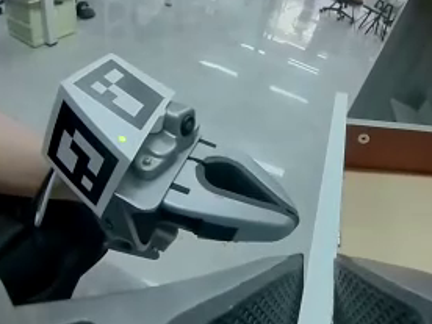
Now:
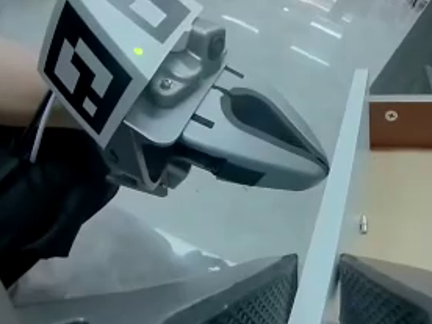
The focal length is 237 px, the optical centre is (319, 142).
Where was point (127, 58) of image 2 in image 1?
[113, 145]
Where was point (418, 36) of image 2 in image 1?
[380, 74]
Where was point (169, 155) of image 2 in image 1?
moved
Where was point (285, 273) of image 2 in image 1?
on the gripper
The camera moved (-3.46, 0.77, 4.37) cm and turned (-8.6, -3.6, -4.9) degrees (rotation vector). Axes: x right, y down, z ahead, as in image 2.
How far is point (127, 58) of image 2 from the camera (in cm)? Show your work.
Same point in image 1: (113, 145)
Lens distortion: too large to triangulate
Depth by eye ≈ 8.7 cm
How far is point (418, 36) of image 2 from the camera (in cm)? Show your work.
Same point in image 1: (380, 74)
Lens distortion: too large to triangulate
Depth by eye ≈ 71.9 cm
